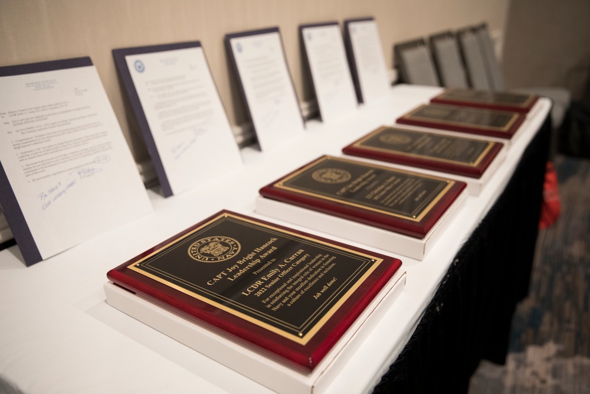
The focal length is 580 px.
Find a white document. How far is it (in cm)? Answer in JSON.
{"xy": [183, 117], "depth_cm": 101.8}
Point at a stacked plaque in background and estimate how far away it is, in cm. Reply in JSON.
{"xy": [366, 204], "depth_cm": 86.8}
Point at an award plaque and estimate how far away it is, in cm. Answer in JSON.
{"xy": [260, 283], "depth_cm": 69.9}
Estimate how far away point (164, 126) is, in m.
0.988
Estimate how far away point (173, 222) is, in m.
0.913
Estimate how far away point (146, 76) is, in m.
0.983
